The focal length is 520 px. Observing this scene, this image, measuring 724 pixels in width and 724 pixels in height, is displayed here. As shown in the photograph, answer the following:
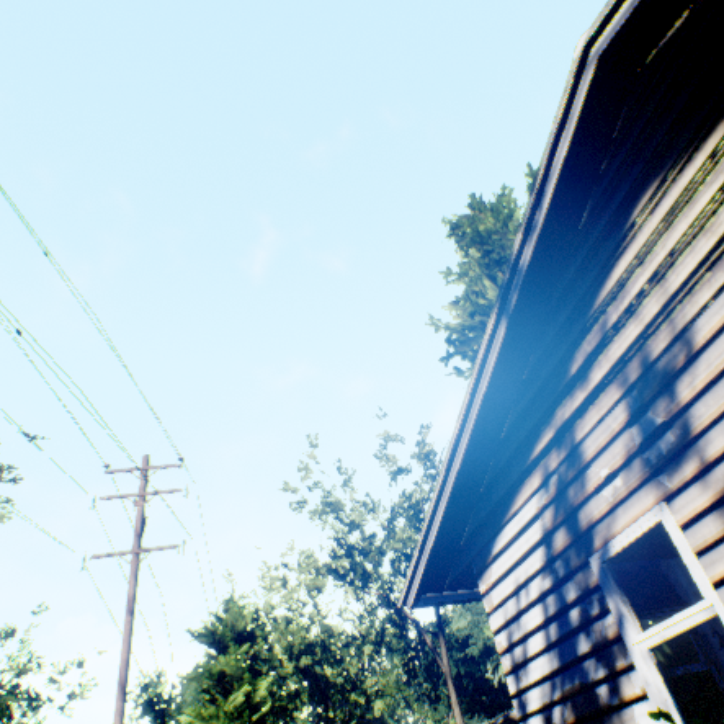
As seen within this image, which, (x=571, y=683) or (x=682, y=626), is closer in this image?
(x=682, y=626)

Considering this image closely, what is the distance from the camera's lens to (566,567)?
4.73 m

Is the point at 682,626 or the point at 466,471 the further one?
the point at 466,471

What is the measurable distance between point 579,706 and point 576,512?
5.90 feet

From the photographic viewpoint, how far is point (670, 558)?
7050 mm

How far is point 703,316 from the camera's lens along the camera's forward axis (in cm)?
364

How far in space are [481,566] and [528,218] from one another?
4.13 m

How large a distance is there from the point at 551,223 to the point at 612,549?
10.1 ft

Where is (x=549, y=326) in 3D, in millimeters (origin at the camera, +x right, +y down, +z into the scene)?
(2008, -367, 5397)

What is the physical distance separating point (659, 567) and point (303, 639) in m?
31.7

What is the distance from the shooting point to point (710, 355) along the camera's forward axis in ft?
11.6

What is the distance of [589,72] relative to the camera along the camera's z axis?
442cm

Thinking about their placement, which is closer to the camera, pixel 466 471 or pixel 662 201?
pixel 662 201

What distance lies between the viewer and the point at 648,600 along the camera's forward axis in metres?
6.44

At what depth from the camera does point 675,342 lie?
12.6ft

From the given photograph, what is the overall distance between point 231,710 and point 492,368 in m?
32.9

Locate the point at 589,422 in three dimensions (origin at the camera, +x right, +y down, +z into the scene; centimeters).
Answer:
(215, 57, 466)

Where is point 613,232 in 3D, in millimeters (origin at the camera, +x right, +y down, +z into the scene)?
(2293, -1153, 4640)

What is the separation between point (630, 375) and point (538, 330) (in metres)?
1.41

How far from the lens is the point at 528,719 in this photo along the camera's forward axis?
503 centimetres

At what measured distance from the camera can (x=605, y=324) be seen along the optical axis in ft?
15.1

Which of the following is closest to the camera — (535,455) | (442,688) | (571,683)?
(571,683)

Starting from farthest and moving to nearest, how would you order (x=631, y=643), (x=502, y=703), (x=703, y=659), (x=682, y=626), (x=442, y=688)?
(x=442, y=688)
(x=502, y=703)
(x=703, y=659)
(x=631, y=643)
(x=682, y=626)
